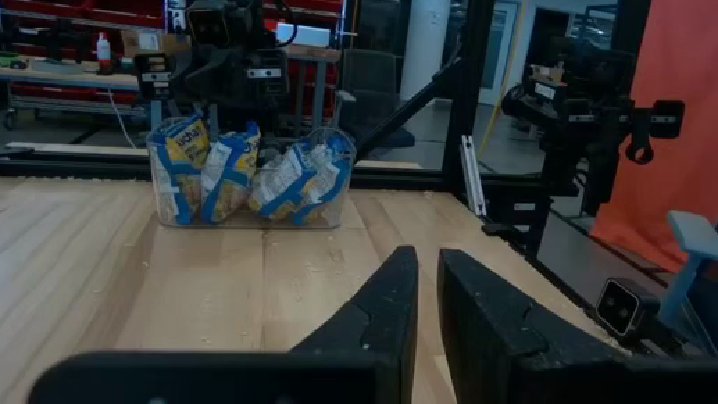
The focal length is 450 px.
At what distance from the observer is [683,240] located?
965mm

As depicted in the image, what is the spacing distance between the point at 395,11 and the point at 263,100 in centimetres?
454.7

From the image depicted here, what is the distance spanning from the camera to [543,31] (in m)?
4.62

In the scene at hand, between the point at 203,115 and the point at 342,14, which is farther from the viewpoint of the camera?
the point at 342,14

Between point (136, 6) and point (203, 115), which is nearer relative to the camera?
point (203, 115)

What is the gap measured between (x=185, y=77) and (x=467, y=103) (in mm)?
471

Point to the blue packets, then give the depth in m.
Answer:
(228, 177), 0.555 m

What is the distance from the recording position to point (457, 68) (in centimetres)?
76.4

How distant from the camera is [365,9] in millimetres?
4682

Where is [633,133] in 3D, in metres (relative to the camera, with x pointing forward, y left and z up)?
(0.679, -0.439, 0.108)

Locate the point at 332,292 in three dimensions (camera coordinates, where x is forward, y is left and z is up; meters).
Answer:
(0.472, 0.026, -0.093)

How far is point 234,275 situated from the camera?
483mm

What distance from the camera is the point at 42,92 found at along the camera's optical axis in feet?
12.18

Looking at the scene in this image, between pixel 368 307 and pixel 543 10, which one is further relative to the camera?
pixel 543 10

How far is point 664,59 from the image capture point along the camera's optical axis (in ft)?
7.37

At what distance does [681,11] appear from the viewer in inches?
85.41

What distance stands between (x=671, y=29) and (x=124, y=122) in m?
3.81

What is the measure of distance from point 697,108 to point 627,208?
2.755 ft
